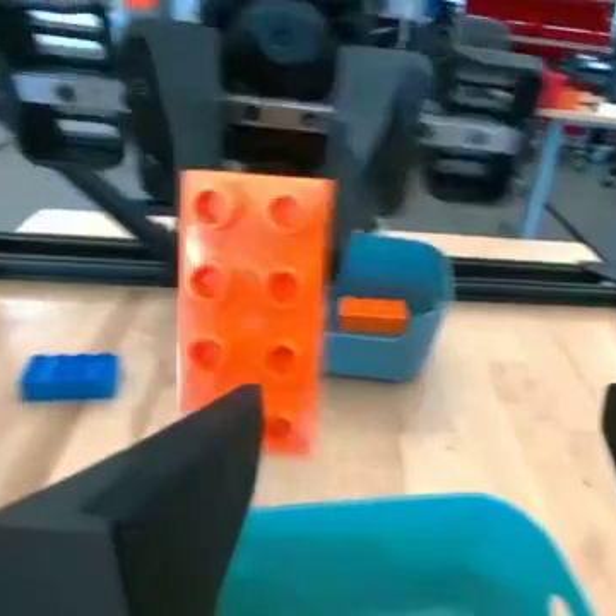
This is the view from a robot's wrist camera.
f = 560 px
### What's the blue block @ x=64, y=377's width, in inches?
1.4 in

